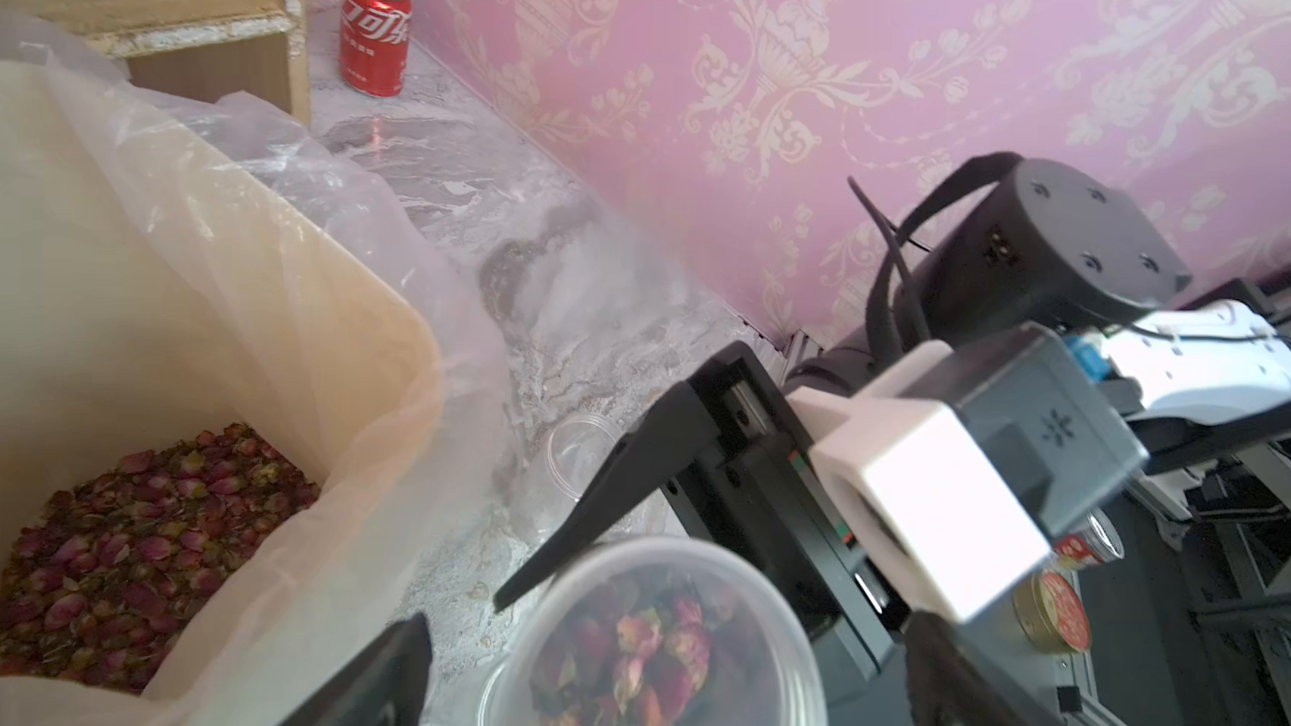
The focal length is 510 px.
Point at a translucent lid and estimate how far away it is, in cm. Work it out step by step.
Location: (595, 721)
Endpoints: (501, 675), (818, 675)
Apparent size = 818 − 501 = 317 px
Physical size ≈ 5.2 cm
Distance from the camera = focal length × physical size ÷ apparent size = 510 × 5.2 ÷ 317 = 8.4 cm
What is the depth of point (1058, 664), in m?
0.69
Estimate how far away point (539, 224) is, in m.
0.63
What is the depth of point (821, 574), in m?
0.15
